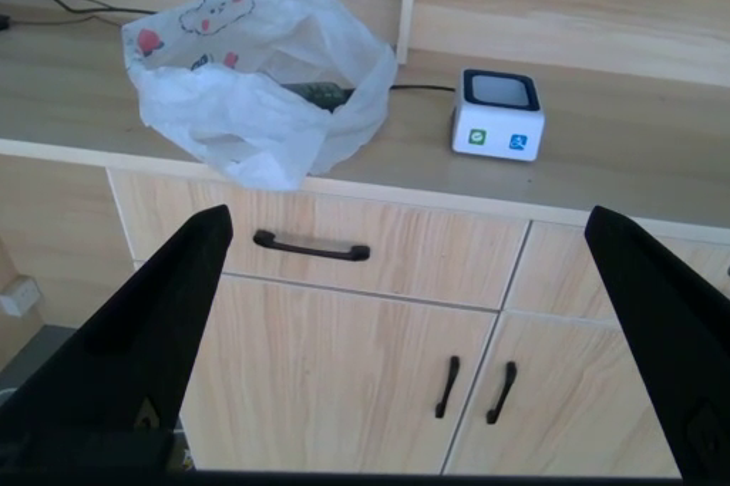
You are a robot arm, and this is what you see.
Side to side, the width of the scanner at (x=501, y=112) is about 9 centimetres.
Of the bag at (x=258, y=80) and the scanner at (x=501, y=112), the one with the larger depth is the scanner.
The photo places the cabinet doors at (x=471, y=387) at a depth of 63 centimetres.
